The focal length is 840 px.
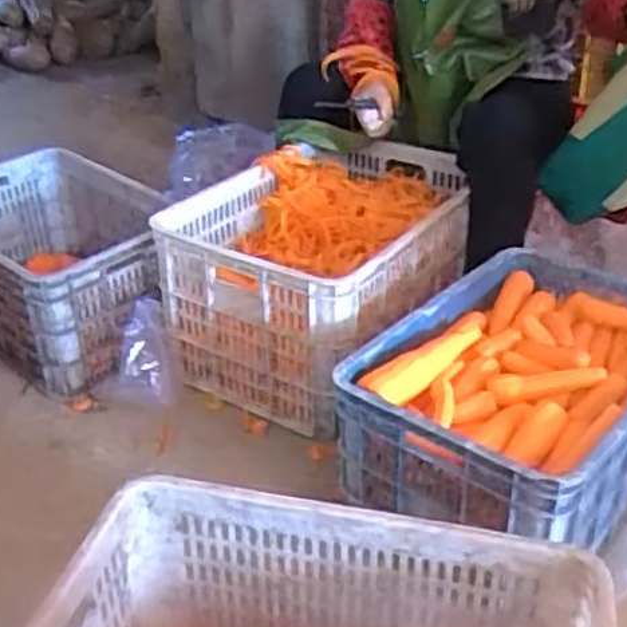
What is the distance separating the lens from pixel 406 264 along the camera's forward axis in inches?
58.51

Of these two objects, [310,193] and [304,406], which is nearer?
[304,406]

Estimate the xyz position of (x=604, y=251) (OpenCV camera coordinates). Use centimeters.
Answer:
(67.6, -14.5, 194.4)

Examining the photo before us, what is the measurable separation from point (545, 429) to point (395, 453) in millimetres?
203

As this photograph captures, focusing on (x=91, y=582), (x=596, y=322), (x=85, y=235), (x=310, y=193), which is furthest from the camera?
(x=85, y=235)

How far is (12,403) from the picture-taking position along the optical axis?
1.555m

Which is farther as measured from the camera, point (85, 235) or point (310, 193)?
point (85, 235)

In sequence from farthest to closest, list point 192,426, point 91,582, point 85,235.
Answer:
point 85,235 > point 192,426 > point 91,582

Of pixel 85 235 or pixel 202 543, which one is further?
pixel 85 235

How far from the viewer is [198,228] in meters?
1.643

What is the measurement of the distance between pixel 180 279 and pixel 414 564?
29.45 inches

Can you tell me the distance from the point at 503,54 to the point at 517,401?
84.8 cm

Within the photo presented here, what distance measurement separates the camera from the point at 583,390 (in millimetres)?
1182

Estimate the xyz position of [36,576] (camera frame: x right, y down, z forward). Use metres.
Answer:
(-0.417, 0.396, 1.281)

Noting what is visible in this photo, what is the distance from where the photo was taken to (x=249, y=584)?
100.4 cm

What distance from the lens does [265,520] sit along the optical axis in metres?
0.944

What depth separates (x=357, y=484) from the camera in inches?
47.38

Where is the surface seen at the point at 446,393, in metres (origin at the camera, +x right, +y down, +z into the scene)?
(0.191, 0.114, 1.209)

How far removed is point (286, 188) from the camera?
1.718 m

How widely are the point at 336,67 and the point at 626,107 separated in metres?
0.609

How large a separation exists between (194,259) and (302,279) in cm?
23.3

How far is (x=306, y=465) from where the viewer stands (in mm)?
1387

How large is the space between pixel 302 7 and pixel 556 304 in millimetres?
1421
